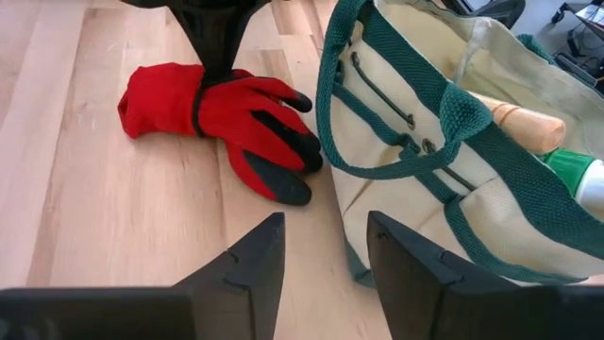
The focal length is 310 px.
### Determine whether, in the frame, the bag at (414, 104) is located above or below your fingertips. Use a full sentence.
The bag at (414, 104) appears above the fingertips in the frame.

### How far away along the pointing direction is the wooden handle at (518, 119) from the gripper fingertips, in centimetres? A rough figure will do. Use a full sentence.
The forward distance from the fingertips along the tool axis to the wooden handle at (518, 119) is 4 centimetres.

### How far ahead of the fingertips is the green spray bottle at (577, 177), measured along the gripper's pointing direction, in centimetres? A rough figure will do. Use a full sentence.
The approach depth from the fingertips to the green spray bottle at (577, 177) is about 4 centimetres.

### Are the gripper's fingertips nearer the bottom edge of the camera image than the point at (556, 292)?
No.

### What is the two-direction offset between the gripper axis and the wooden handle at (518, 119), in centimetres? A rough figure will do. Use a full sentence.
Aligning the claw with the wooden handle at (518, 119) in the gripper's frame takes 9 centimetres right and 3 centimetres up.

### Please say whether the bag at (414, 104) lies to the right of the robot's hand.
Yes.

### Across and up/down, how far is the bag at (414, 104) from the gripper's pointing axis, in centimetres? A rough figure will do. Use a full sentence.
To center the bag at (414, 104) on the tool axis, the gripper moves 5 centimetres right and 3 centimetres up.

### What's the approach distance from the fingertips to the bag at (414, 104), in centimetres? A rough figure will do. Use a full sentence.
Moving straight along its axis, the tool tip reaches the level of the bag at (414, 104) after 8 centimetres.

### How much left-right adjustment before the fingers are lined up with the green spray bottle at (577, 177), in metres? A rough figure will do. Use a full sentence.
To line the gripper up with the green spray bottle at (577, 177), it needs to move 0.13 metres right.

